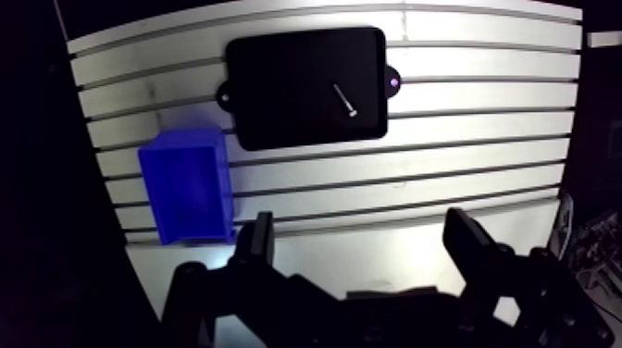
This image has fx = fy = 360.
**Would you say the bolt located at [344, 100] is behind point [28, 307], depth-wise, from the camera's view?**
no

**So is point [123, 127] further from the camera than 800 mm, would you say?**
no

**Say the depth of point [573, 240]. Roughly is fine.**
1726 mm

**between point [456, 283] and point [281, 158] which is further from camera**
point [456, 283]

